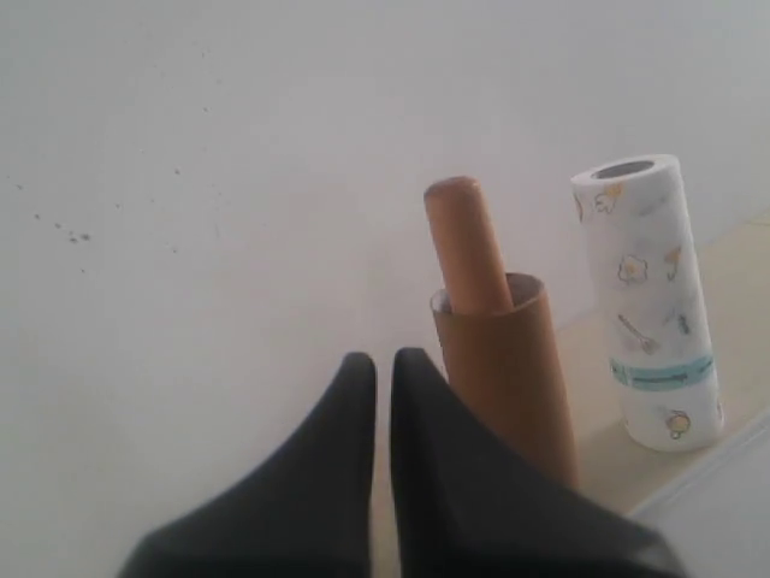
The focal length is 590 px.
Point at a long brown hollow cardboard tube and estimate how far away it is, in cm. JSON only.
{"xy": [501, 358], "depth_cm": 24.1}
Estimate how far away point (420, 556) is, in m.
0.074
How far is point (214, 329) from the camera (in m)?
0.550
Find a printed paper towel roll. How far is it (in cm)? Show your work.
Position in the image: (629, 199)
Edges: (623, 160), (676, 451)
Apparent size = √((676 − 623)² + (451 − 160)²) = 296 px
Real size ≈ 24.9 cm
Depth = focal length × real size / apparent size = 590 × 24.9 / 296 = 49.6 cm
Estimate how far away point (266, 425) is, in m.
0.588
